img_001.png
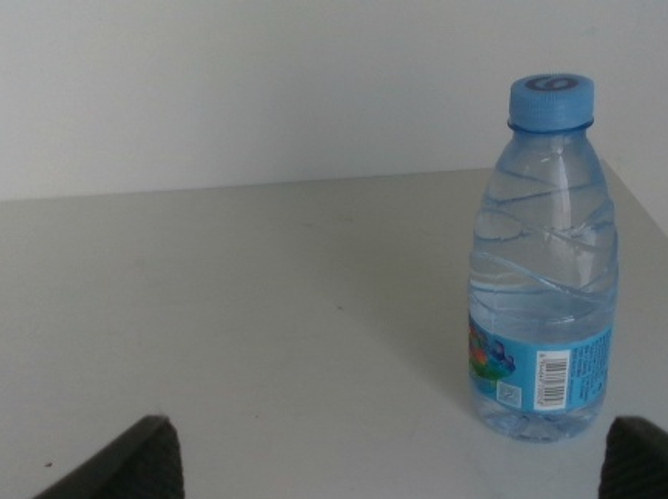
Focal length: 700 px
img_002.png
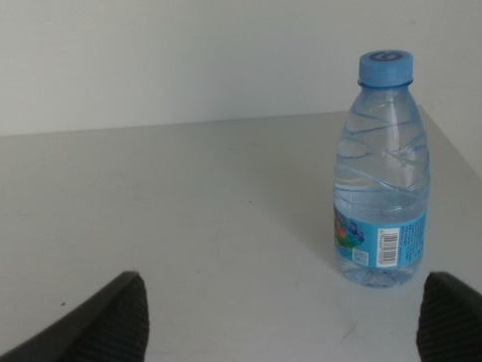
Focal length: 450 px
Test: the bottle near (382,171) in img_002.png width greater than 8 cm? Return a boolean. False
